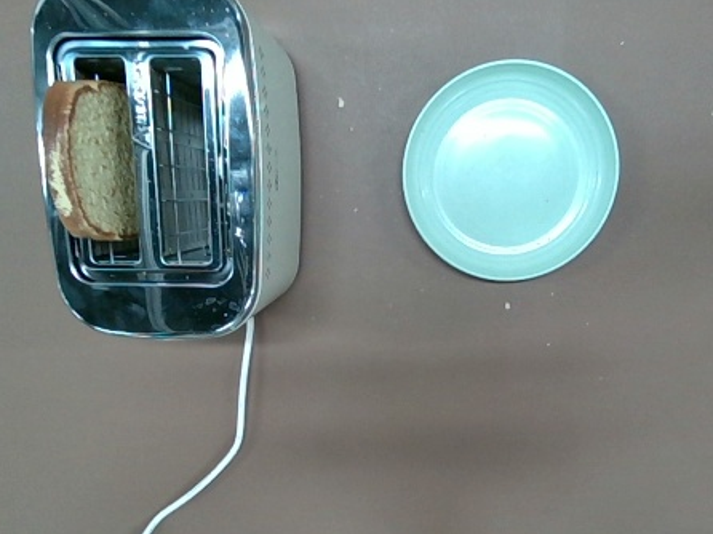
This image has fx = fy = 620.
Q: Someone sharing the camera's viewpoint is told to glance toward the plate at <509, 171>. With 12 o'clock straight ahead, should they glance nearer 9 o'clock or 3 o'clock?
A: 3 o'clock
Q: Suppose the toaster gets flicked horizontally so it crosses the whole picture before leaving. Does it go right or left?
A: right
